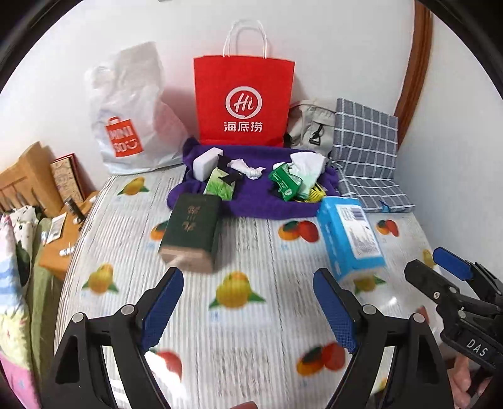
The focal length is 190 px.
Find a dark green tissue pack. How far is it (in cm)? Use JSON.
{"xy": [191, 232], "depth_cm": 27.4}
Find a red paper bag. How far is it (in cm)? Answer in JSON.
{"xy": [243, 100], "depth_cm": 39.0}
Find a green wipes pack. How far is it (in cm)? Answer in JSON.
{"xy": [284, 182], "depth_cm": 39.8}
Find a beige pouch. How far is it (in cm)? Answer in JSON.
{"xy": [311, 126], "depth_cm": 46.8}
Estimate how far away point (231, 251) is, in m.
0.331
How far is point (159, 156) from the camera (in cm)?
41.5
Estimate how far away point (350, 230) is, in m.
0.302
